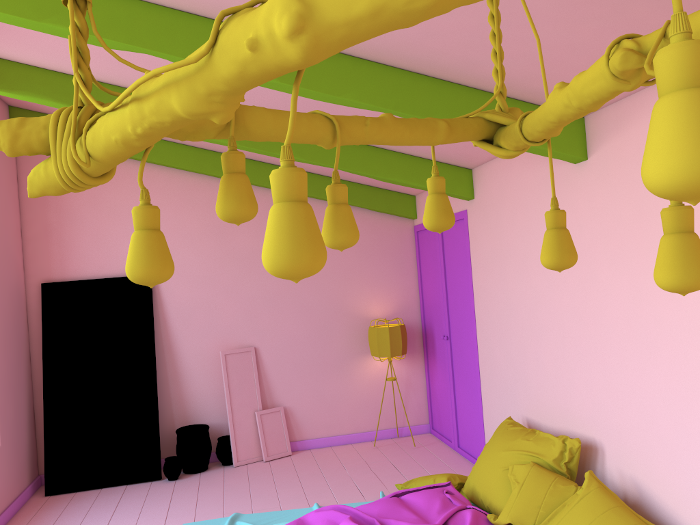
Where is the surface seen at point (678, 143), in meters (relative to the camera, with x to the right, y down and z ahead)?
(0.35, -0.13, 0.64)

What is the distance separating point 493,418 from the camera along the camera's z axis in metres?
5.66

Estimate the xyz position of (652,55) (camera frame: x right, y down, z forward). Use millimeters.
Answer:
(539, -381, 1081)

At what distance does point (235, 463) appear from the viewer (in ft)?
22.0

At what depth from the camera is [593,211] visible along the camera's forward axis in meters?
3.91

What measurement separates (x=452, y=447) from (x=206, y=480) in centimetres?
269

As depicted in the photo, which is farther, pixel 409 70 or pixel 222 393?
pixel 222 393

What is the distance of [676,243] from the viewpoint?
3.85 ft

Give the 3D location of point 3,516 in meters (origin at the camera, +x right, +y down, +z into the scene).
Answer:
(-3.13, 2.23, 5.47)

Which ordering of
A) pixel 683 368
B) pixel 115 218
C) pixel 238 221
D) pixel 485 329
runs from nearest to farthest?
pixel 238 221, pixel 683 368, pixel 485 329, pixel 115 218

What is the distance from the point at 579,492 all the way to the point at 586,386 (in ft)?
2.45

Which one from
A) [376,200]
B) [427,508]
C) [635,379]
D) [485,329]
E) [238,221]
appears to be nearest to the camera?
[238,221]

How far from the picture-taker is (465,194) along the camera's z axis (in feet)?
18.7

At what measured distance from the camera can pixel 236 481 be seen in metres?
6.23

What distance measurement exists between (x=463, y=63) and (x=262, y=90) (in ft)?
5.62

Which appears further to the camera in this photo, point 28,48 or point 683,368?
point 28,48

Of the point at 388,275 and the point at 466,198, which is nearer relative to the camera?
the point at 466,198

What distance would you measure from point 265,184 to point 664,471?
5.03 metres

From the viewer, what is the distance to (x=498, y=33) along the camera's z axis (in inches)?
76.3

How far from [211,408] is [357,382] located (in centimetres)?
175

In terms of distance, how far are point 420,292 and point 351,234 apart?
236 inches

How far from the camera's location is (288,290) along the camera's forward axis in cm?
721

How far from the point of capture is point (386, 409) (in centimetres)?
741
